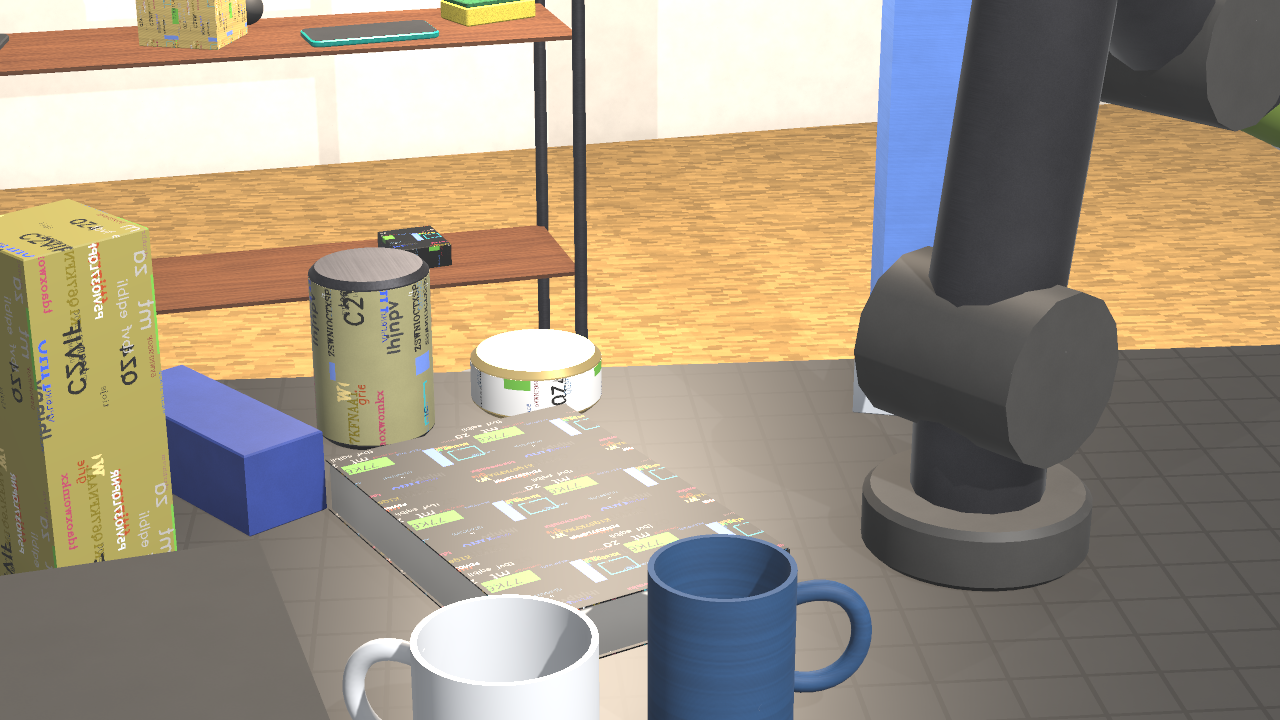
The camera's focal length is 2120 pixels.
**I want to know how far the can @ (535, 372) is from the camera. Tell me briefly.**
The can @ (535, 372) is at a depth of 133.8 cm.

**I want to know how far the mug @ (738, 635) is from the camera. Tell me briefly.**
The mug @ (738, 635) is at a depth of 95.5 cm.

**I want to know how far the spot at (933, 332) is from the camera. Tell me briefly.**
The spot at (933, 332) is at a depth of 111.6 cm.

